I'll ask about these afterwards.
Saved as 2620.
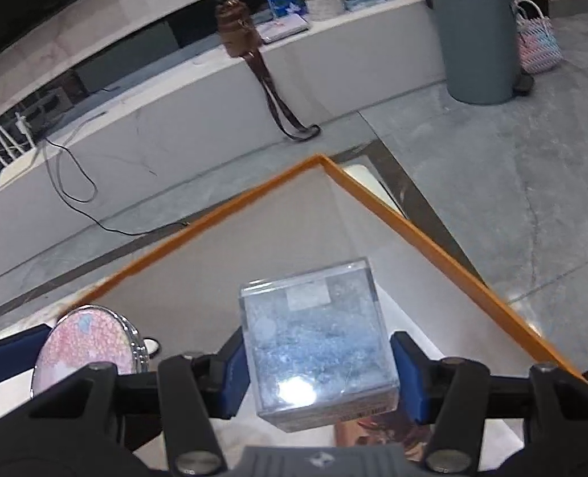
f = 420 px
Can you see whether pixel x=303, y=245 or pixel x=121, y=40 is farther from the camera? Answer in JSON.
{"estimate": "pixel x=121, y=40"}
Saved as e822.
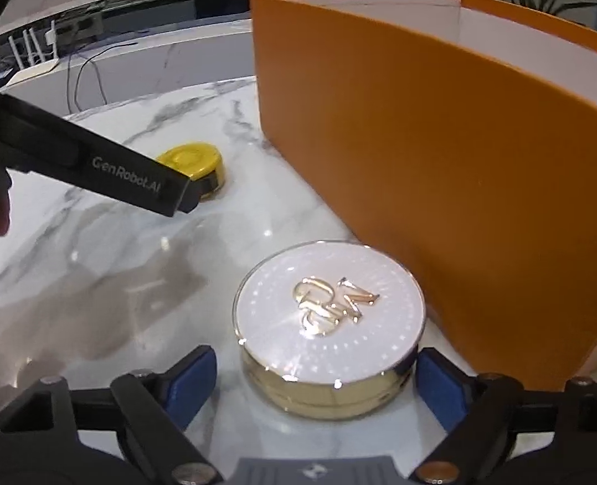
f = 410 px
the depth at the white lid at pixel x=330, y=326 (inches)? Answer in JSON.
{"estimate_in": 5.0}
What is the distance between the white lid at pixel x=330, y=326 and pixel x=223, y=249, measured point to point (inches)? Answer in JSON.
{"estimate_in": 3.9}
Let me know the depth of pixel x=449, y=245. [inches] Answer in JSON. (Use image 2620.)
{"estimate_in": 32.4}
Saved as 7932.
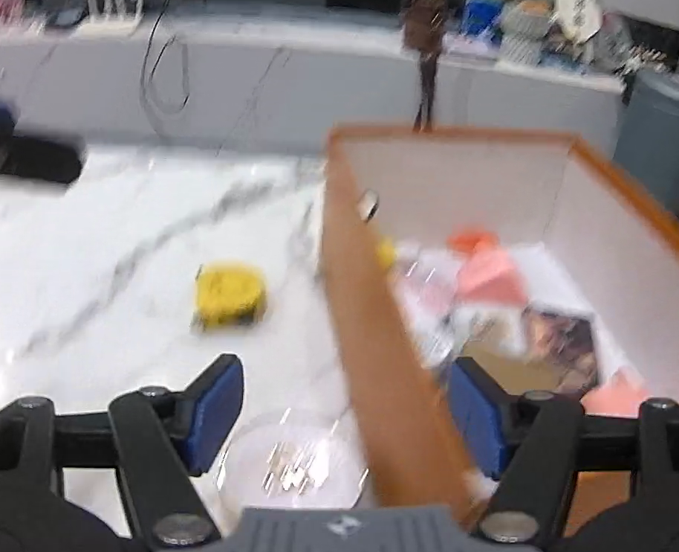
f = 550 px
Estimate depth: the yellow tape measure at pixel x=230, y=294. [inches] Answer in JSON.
{"estimate_in": 14.8}
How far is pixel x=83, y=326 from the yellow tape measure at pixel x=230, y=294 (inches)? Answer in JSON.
{"estimate_in": 4.3}
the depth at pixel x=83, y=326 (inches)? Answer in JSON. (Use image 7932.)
{"estimate_in": 14.3}
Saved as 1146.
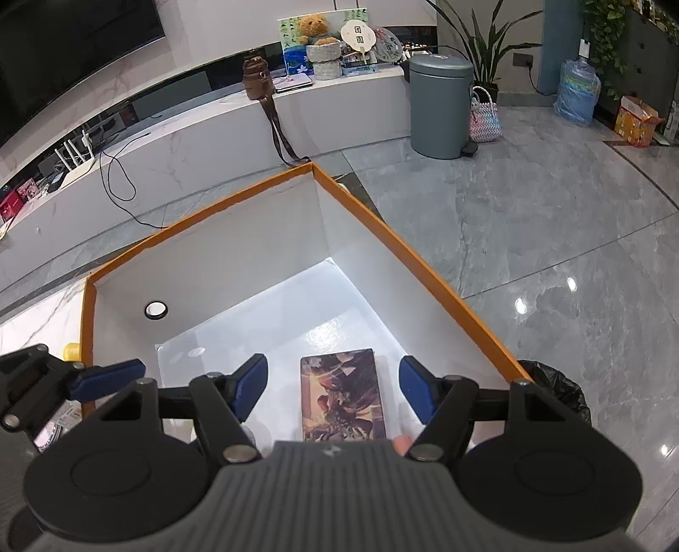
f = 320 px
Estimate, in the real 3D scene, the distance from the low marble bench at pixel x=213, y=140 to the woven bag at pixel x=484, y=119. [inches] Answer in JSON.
{"estimate_in": 43.3}
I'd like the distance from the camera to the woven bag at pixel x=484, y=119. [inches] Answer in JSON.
{"estimate_in": 43.1}
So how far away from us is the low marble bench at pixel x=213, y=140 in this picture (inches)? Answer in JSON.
{"estimate_in": 41.6}
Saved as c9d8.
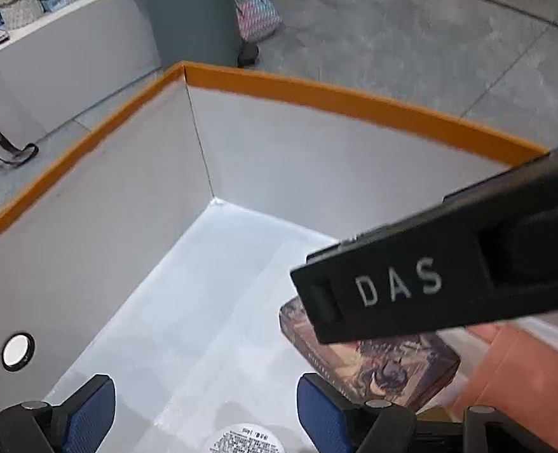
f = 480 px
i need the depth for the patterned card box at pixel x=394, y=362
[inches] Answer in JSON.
{"estimate_in": 8.6}
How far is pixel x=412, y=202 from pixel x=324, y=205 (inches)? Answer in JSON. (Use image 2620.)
{"estimate_in": 27.4}
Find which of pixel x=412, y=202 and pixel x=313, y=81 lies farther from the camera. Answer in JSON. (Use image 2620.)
{"estimate": "pixel x=313, y=81"}
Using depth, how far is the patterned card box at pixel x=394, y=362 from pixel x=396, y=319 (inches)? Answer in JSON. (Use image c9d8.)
{"estimate_in": 5.7}
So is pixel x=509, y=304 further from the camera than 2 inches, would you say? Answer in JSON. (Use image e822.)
{"estimate": true}
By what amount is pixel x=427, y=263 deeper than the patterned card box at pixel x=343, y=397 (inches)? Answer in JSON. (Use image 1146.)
{"estimate_in": 23.9}
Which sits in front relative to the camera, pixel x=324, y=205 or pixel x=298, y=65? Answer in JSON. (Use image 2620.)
{"estimate": "pixel x=324, y=205"}
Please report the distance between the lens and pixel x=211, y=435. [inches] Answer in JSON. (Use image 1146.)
{"estimate_in": 2.4}
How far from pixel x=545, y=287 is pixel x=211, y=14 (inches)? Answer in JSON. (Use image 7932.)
{"estimate_in": 57.2}
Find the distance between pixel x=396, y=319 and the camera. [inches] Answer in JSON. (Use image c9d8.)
{"estimate_in": 3.4}
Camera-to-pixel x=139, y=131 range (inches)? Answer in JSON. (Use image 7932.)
{"estimate_in": 58.1}
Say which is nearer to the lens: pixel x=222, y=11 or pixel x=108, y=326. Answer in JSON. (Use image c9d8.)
{"estimate": "pixel x=108, y=326"}
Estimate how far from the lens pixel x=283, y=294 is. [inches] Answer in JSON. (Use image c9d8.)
{"estimate_in": 11.0}
